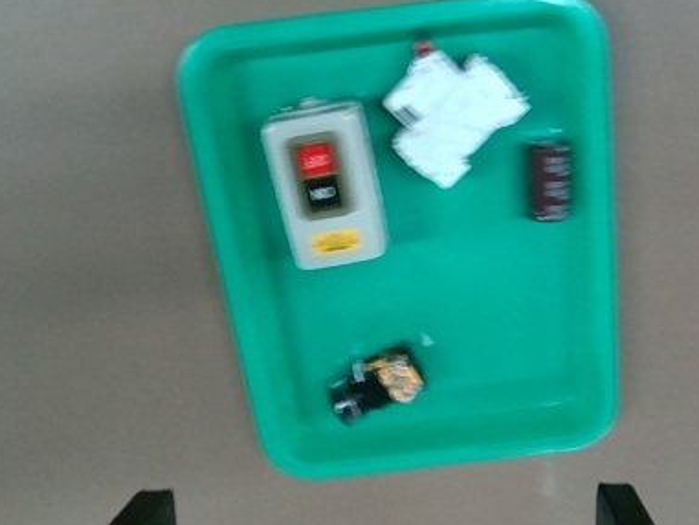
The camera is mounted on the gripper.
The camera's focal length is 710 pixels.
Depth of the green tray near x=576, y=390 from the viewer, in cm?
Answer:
53.2 centimetres
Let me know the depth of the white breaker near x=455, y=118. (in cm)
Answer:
43.3 centimetres
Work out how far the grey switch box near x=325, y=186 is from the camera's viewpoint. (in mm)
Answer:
438 millimetres
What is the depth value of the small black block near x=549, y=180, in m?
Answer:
0.450 metres
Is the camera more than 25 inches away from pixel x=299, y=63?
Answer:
no
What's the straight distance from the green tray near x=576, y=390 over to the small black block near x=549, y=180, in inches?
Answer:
7.0 inches
